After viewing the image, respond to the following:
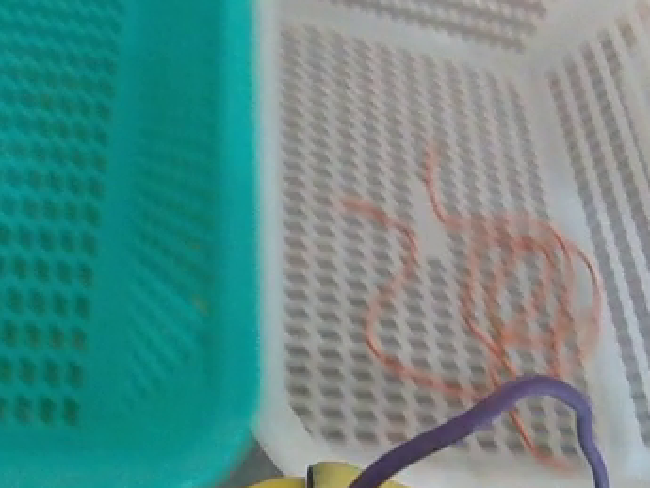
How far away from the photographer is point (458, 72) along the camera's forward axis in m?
0.484

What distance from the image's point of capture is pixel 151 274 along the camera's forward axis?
0.961 ft

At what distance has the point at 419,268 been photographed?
39.2 cm

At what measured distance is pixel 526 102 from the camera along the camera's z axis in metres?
0.495

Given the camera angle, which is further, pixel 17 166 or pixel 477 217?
pixel 477 217

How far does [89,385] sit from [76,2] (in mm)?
213

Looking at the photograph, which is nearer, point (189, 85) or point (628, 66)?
point (189, 85)

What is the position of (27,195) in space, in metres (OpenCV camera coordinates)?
(-0.133, -0.022, 0.328)

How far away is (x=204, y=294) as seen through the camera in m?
0.237

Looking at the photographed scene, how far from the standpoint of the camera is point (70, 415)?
292 millimetres

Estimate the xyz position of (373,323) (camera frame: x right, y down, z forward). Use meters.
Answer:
(0.024, 0.039, 0.365)

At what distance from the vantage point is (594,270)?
1.400 feet

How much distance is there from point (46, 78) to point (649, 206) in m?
0.326

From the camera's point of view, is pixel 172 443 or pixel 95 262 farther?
pixel 95 262

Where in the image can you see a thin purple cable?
[471,419]

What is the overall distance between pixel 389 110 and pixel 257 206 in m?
0.216

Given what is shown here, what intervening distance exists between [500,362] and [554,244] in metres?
0.095

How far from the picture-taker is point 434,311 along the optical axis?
1.253 feet
